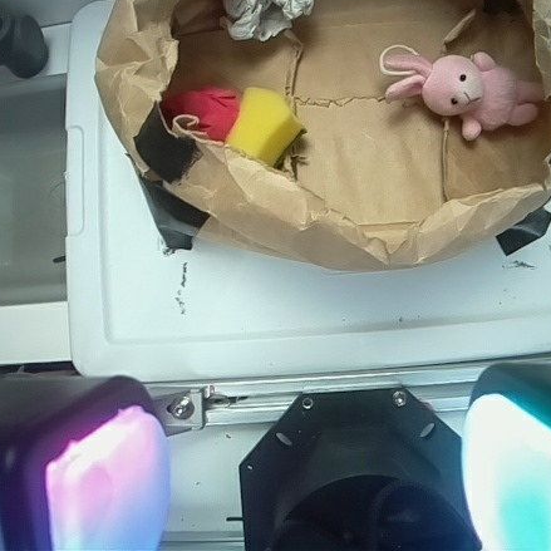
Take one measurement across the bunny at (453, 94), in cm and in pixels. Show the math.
True span ≈ 4.5 cm
Opposite edges: (443, 116), (474, 54)
Span in pixels = √((474 - 443)² + (116 - 54)²) = 69 px
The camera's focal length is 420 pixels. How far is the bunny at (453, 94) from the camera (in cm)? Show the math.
Distance from the camera = focal length × true span / span in pixels = 420 × 4.5 / 69 = 27.4 cm
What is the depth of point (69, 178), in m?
0.310
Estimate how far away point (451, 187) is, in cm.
28.6
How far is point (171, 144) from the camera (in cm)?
17.3
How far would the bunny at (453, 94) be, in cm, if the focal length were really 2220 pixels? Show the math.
Distance from the camera = focal length × true span / span in pixels = 2220 × 4.5 / 69 = 144.8 cm
